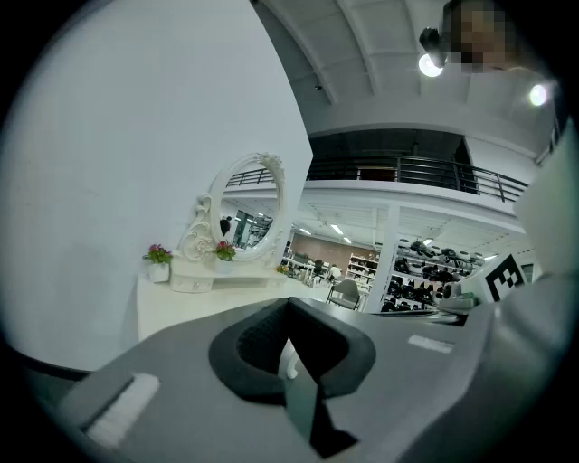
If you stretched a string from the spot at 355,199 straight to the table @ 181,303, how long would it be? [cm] Straight-line distance, the spot at 355,199 to the table @ 181,303: 313.4 centimeters.
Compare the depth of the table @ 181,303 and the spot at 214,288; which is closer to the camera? Out of the table @ 181,303 and the spot at 214,288, closest to the camera is the table @ 181,303.
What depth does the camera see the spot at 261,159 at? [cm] The spot at 261,159 lies at roughly 73.0 centimeters from the camera.
